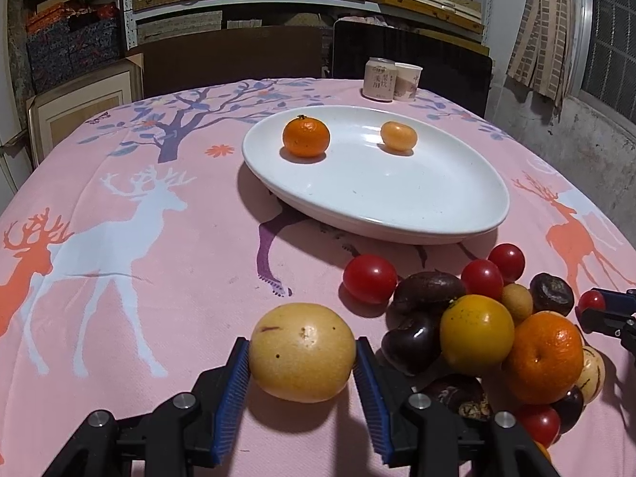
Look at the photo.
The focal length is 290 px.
- When the white plate at (439, 194) is dragged toward the photo's centre, which side of it leads, right or left?
A: right
B: left
- B
- If the arm drove the camera straight at either of the mandarin at (545, 360) or the red fruit at (481, 276) at the same speed, which would leave less time to stop before impact?
A: the red fruit
B: the mandarin
- B
- If the red fruit at (481, 276) were perfectly sharp in this shot, would any blur on the paper cup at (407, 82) come from it being behind the focus or in front of the focus?
A: in front of the focus
B: behind the focus
- B
- If you cut out the pale yellow round fruit at (301, 345) and the red fruit at (481, 276) and pasted them in a row reversing their left-to-right order, which would be leftmost, the red fruit at (481, 276) or the pale yellow round fruit at (301, 345)?
A: the red fruit
B: the pale yellow round fruit
- A
- Suppose the mandarin at (545, 360) gets bumped rightward in the photo. Does that move it toward the centre?
A: no
B: yes
- A
- If both were the same real size, which would look smaller in the photo: the mandarin at (545, 360) or the paper cup?
A: the paper cup
B: the mandarin
- A
